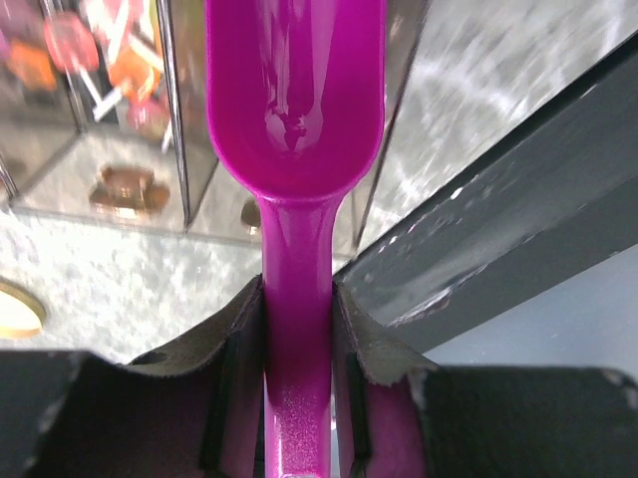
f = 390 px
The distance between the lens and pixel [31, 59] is 185 millimeters.
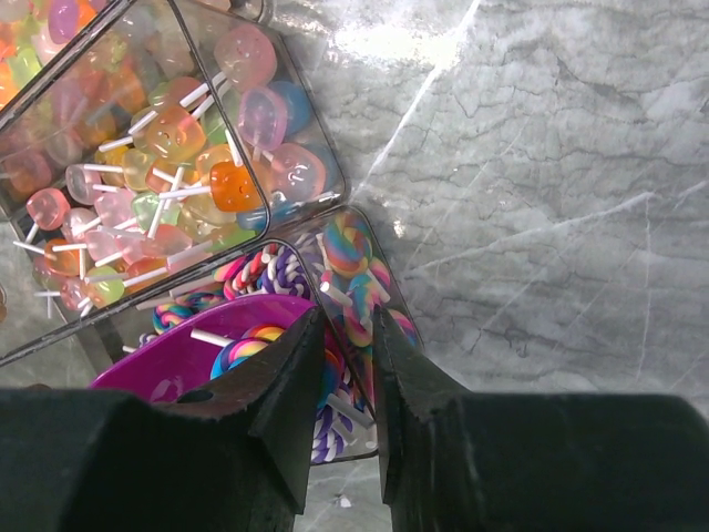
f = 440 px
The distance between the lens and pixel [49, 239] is 240 millimeters.
